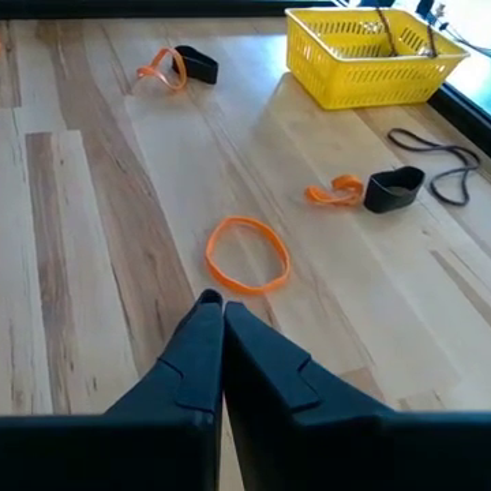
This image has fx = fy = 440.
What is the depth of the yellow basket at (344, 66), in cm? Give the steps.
Physical span ≈ 16.6 cm
Edges: (287, 58), (464, 58)
Span in the image = 464 - 287 = 177 px
Depth = focal length · physical span / span in the image = 440 · 16.6 / 177 = 41.3 cm
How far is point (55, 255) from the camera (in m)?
0.277
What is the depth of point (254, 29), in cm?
54.4
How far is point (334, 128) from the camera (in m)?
0.410
